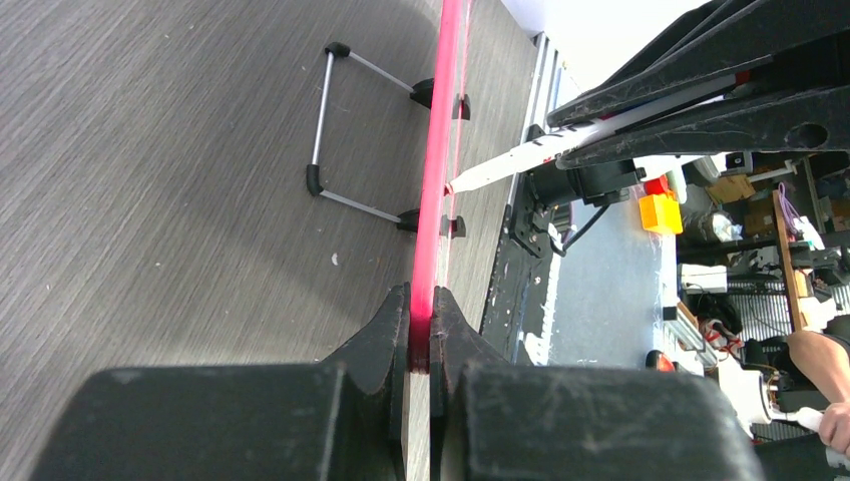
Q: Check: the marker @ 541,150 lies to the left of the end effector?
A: No.
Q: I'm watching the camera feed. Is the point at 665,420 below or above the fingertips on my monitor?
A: Below.
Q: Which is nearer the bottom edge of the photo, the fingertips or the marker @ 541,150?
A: The fingertips.
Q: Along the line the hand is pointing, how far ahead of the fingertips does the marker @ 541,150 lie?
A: Around 51 mm.
